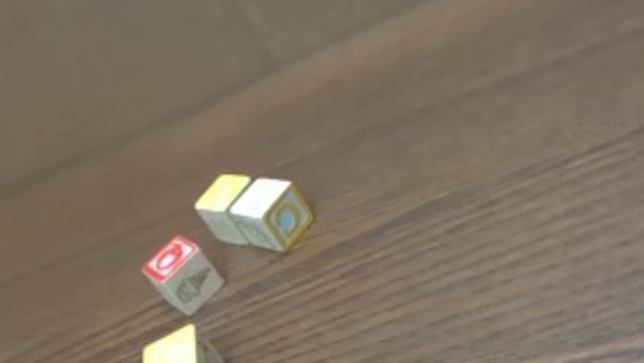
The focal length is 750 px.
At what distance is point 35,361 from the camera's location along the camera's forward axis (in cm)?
46.4

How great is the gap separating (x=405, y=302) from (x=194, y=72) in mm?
365

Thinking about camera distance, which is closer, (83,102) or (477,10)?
(477,10)

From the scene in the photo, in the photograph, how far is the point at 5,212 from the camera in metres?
0.698

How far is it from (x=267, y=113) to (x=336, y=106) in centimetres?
6.8

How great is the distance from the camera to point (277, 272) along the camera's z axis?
420mm

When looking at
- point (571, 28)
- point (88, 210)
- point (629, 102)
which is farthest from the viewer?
point (88, 210)

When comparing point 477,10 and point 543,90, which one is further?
point 477,10

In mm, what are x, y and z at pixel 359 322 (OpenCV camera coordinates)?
(18, 68, 358)

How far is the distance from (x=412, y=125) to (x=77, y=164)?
37.0 cm

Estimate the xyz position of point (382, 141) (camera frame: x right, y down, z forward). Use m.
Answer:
(0.037, -0.024, 0.475)

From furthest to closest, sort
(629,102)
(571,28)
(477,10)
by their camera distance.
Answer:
1. (477,10)
2. (571,28)
3. (629,102)

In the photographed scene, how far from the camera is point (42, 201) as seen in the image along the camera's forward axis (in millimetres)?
673

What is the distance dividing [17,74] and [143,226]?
231 mm

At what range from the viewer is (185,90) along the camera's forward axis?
2.171 feet

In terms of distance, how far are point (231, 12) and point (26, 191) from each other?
10.91 inches

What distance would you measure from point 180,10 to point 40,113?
178 millimetres

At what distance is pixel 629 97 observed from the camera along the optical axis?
39.6 centimetres

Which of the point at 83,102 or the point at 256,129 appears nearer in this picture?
the point at 256,129

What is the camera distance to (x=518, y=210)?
36.9 centimetres

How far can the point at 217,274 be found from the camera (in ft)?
1.414

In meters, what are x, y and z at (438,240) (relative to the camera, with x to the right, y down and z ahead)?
(0.057, 0.030, 0.379)

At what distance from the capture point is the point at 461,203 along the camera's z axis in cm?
39.3
